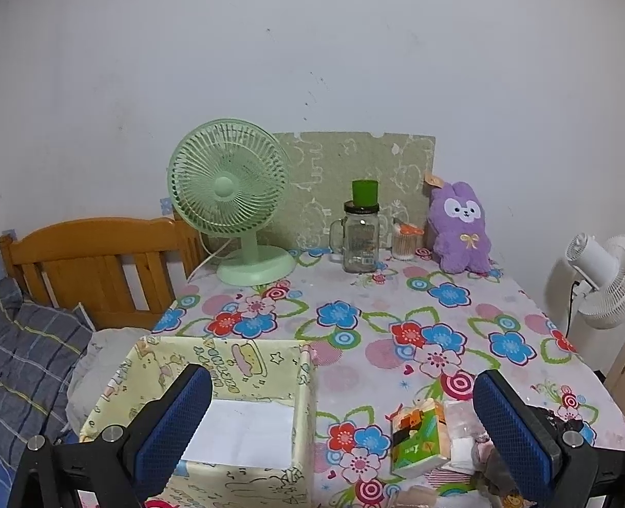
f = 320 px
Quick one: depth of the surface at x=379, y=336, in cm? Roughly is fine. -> Roughly 46cm from the viewpoint.
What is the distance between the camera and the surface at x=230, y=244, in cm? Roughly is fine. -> Approximately 79cm.
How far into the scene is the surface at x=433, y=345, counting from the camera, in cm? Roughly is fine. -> About 42cm.
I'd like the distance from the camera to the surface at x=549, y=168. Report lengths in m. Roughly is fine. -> Estimated at 0.66m.
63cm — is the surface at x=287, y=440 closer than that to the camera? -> Yes.
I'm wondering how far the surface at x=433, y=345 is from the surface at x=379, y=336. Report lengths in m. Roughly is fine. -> They're about 0.08m apart.
